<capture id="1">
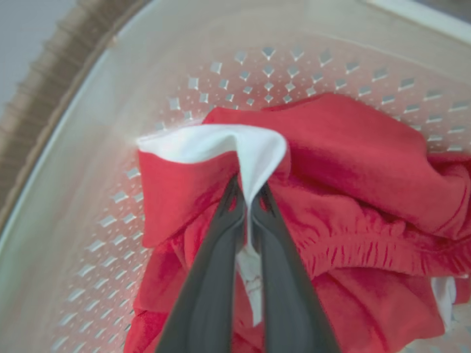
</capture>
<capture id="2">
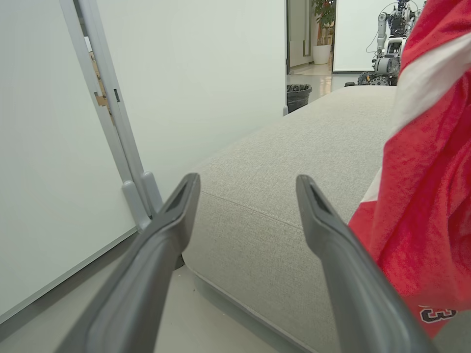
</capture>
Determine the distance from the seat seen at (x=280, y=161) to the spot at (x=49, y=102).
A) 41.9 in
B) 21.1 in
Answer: B
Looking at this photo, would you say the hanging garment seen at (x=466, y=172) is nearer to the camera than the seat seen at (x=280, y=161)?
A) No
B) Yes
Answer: B
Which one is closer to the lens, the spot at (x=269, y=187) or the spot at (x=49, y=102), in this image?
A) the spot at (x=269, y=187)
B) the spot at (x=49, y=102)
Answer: A
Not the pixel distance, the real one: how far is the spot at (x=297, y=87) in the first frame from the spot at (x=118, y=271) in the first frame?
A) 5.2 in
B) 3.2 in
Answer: A
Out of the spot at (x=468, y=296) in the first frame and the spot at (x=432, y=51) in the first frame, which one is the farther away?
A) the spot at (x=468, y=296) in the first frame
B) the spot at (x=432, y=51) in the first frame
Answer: A
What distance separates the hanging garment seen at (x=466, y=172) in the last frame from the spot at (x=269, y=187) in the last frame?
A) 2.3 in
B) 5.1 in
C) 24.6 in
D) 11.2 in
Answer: D
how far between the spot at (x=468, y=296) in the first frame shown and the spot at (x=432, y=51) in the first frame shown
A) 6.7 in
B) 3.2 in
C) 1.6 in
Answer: A
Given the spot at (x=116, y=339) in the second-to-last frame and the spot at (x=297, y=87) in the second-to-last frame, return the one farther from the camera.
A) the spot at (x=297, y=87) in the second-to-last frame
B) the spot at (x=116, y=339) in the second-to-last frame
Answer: B
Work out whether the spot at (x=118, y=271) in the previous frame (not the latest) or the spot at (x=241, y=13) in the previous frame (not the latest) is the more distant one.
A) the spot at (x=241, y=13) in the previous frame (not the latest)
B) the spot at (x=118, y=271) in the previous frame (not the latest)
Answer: B
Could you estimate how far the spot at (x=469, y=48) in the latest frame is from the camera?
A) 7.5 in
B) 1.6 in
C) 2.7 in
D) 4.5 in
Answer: D
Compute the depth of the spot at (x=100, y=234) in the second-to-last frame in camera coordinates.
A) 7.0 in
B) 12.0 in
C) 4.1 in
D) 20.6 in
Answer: C
